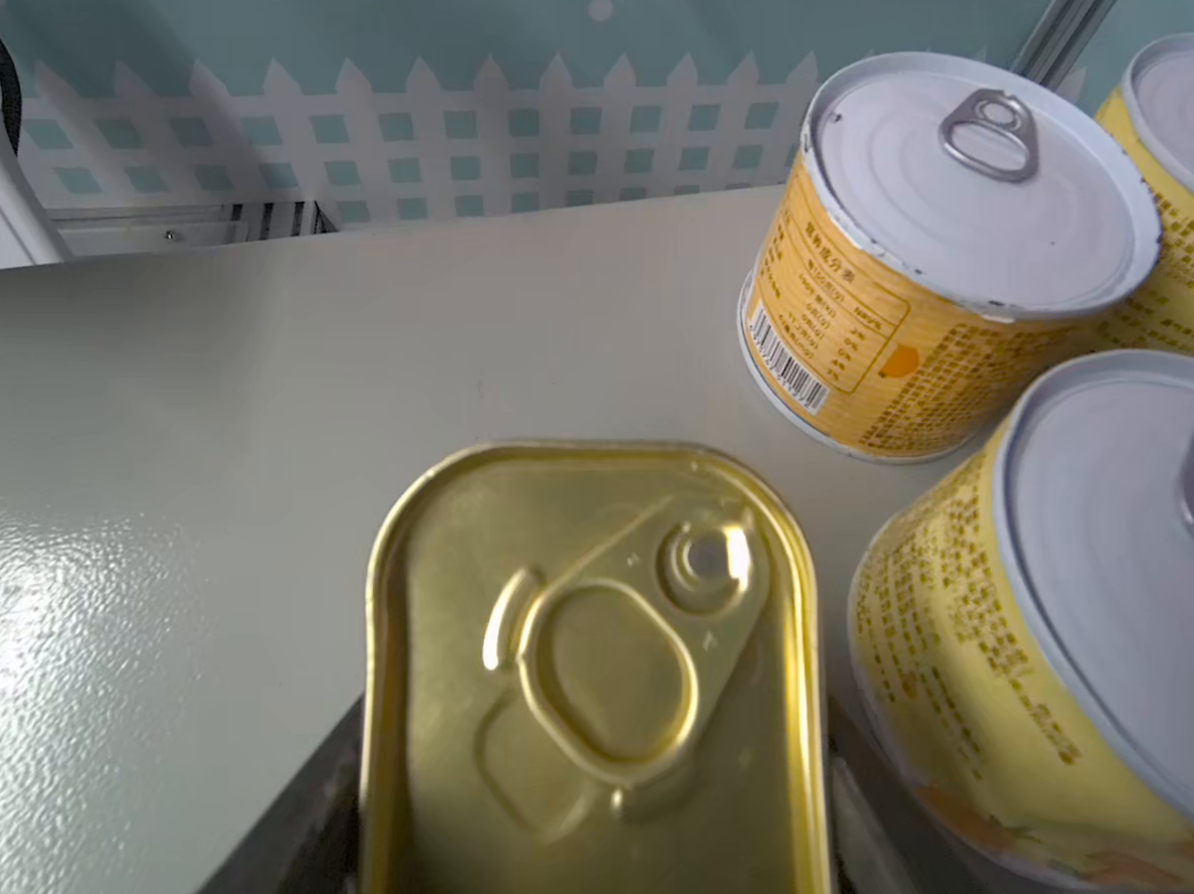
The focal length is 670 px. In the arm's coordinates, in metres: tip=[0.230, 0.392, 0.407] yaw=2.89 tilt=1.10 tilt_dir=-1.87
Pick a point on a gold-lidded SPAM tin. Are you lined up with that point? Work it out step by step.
Gold-lidded SPAM tin: at (595, 813)
Where the gripper would land if lowered vertically: (587, 730)
Offset right in the image ≈ -0.002 m
Offset up in the image ≈ -0.010 m
Image right, in the arm's axes = (cos(yaw), sin(yaw)) = (cos(2.89), sin(2.89)) = (-0.969, 0.249)
Image up, in the arm's axes = (-sin(yaw), cos(yaw)) = (-0.249, -0.969)
Move = offset right × image right + offset up × image up = -0.002 × (-0.969, 0.249) + (-0.010) × (-0.249, -0.969) = (0.004, 0.009) m
New position = tip + move = (0.230, 0.392) + (0.004, 0.009) = (0.234, 0.401) m
Length of the move = √(0.004² + 0.009²) = 0.010 m
Lined up (within 0.02 m)? 0.010 < 0.02, so yes
